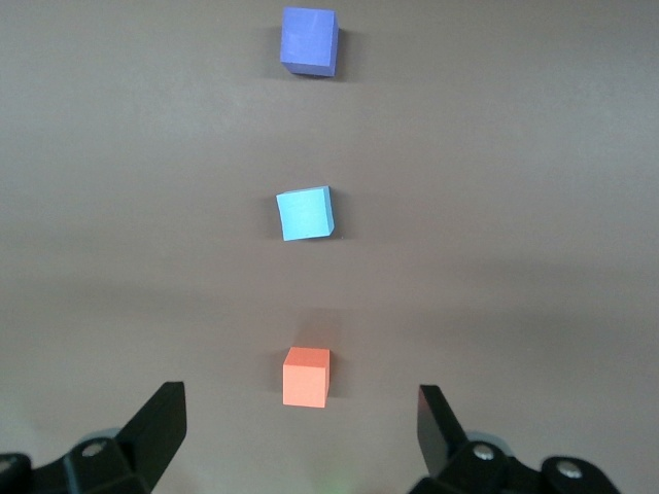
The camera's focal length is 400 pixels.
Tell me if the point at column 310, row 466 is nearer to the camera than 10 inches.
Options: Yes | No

No

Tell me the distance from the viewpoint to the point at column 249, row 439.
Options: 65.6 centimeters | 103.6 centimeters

65.6 centimeters

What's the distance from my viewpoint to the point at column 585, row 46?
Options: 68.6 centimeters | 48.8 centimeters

48.8 centimeters

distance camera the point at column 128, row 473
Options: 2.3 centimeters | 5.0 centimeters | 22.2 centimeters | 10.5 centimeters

10.5 centimeters

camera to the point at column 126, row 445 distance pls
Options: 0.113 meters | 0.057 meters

0.113 meters

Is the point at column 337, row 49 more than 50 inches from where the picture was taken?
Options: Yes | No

No

